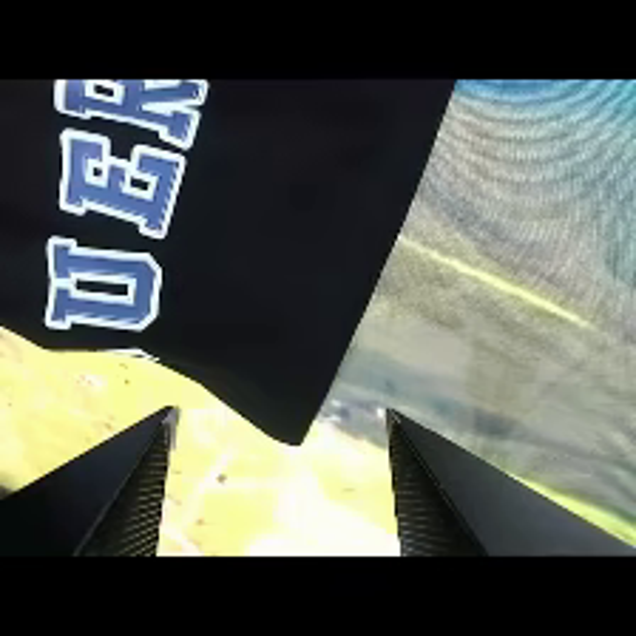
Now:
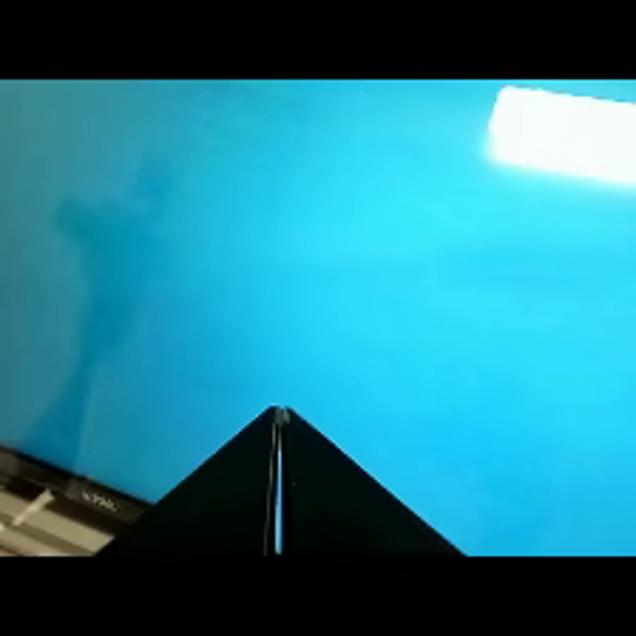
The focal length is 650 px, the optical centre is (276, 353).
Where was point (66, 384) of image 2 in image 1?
out of view
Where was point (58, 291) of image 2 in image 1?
out of view
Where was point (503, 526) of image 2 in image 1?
out of view
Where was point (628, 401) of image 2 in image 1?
out of view
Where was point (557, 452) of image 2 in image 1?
out of view
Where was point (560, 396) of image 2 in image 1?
out of view
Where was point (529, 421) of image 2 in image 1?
out of view
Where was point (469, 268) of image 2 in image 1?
out of view
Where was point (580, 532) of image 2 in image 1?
out of view
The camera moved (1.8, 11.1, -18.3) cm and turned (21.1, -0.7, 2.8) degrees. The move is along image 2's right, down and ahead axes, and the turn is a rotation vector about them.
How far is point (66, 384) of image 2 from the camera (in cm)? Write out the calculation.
In image 1: out of view, so can't triangulate
Depth by eye ~ 49.1 cm
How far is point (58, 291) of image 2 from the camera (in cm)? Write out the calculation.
In image 1: out of view, so can't triangulate
Depth by eye ~ 48.2 cm
